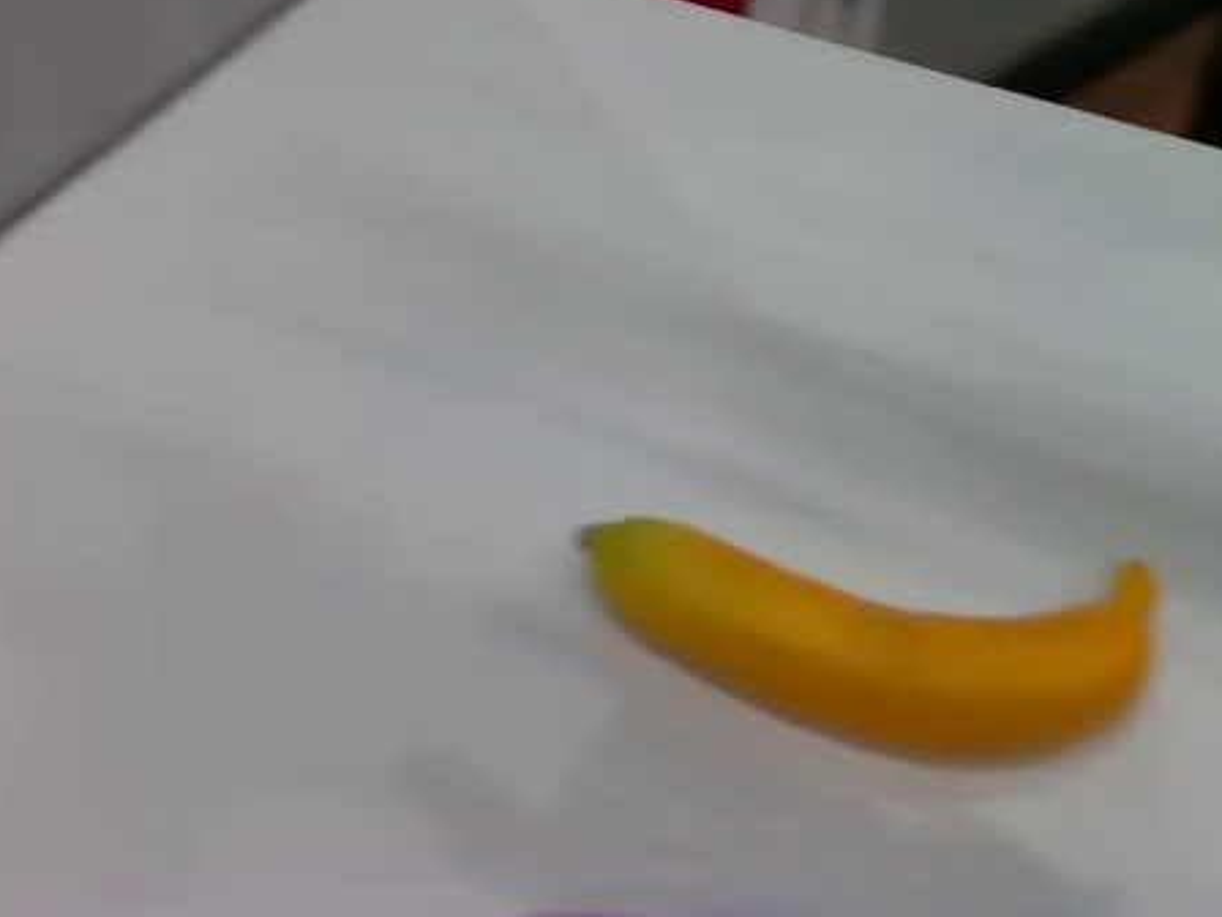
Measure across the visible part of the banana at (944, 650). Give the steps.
True span ≈ 16.3 cm
Edge pixels: (620, 622), (1147, 669)
Apparent span = √((1147 - 620)² + (669 - 622)²) = 529 px
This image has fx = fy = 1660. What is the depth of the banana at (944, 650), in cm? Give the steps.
Distance = focal length × true span / apparent span = 1660 × 16.3 / 529 = 51.1 cm
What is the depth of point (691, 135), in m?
0.75
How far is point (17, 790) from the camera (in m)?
0.50
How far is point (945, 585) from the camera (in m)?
0.56
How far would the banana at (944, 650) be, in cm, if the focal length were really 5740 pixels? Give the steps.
Distance = focal length × true span / apparent span = 5740 × 16.3 / 529 = 176.9 cm
